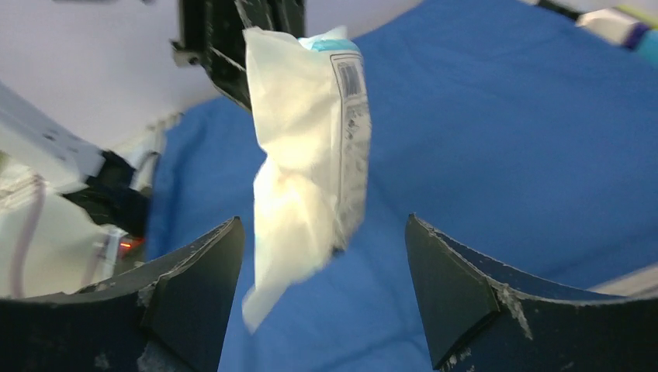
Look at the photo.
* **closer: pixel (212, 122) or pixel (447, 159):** Pixel (447, 159).
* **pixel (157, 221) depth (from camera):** 55 cm.
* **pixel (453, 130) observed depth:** 46 cm.
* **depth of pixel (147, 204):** 56 cm.
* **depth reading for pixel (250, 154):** 59 cm.
